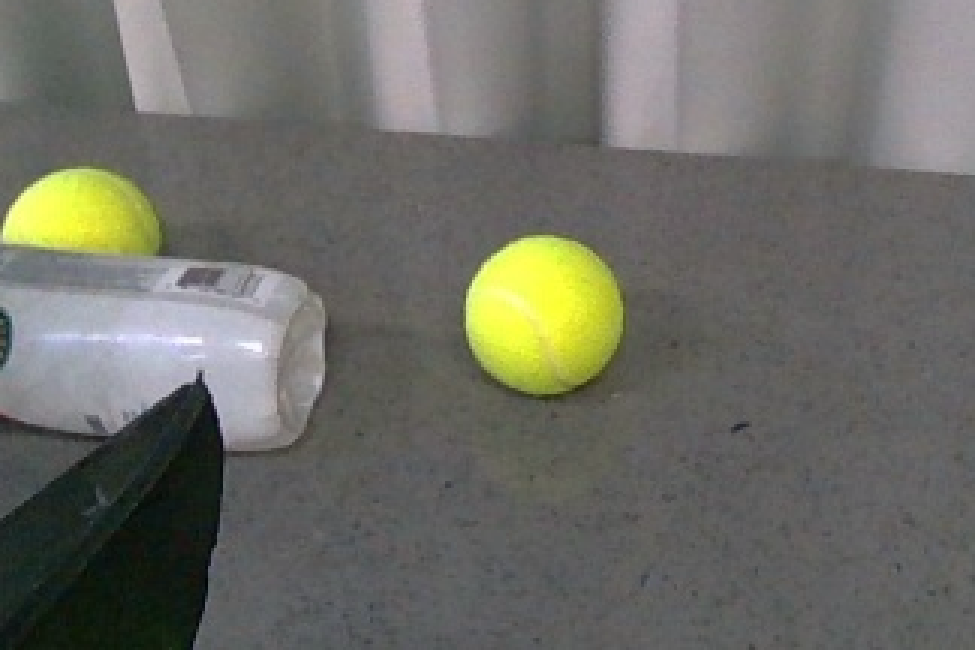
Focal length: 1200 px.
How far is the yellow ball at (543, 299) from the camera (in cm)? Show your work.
True size ≈ 6.8 cm
Opposite edges: (543, 236), (543, 395)
Apparent size = 395 − 236 = 159 px
Depth = focal length × true size / apparent size = 1200 × 6.8 / 159 = 51.3 cm
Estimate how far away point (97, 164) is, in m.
0.708
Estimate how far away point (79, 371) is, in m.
0.464
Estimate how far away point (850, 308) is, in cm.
58.9
